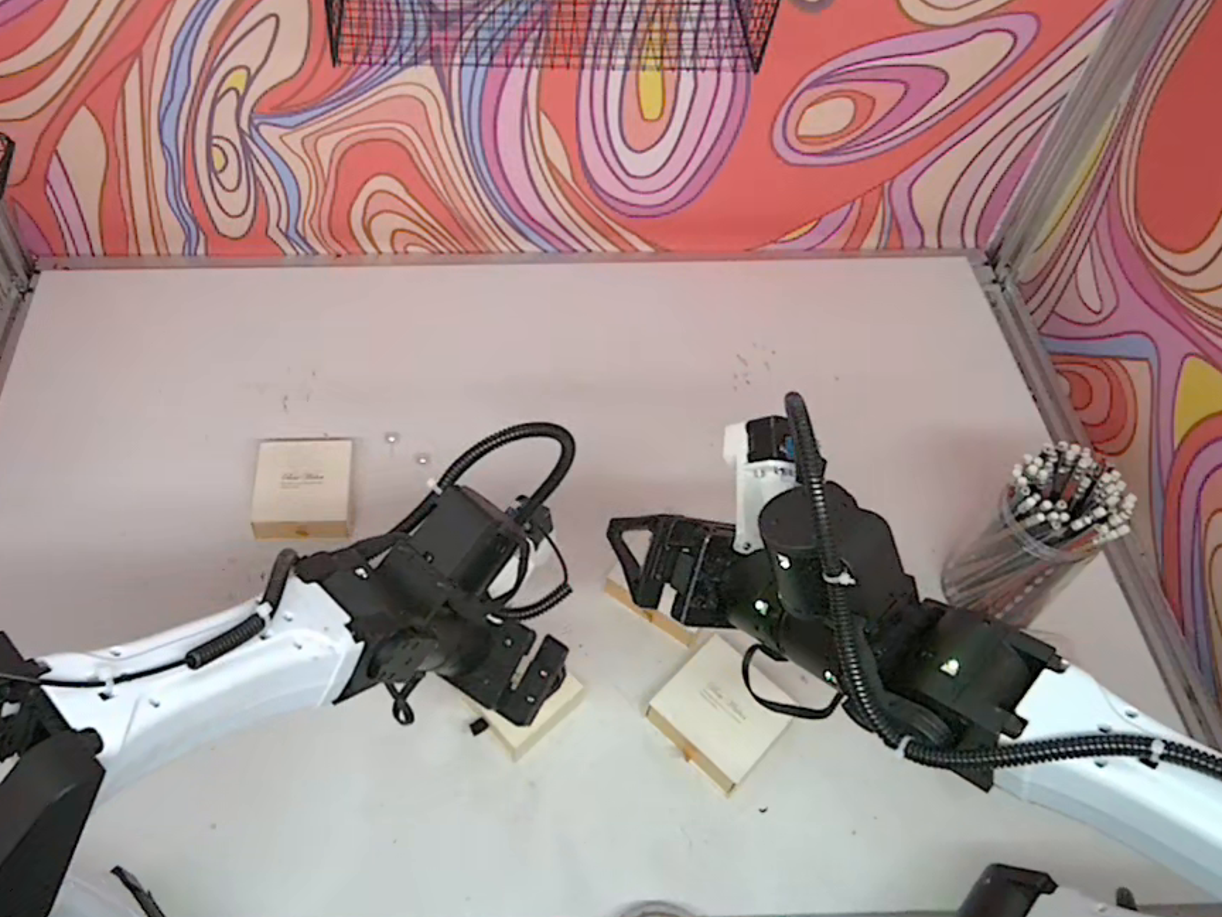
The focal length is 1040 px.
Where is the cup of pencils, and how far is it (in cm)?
(1054, 510), 80.6 cm
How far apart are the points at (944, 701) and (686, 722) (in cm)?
33.1
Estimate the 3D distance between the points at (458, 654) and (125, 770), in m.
0.294
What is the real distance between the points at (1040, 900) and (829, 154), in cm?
76.4
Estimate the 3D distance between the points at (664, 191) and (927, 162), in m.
0.295
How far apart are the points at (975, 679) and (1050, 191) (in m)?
0.819
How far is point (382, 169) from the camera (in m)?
1.166
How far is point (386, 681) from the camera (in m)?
0.624
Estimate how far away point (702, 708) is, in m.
0.856
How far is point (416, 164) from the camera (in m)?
1.166
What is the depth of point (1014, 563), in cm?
86.9
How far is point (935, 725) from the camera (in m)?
0.546
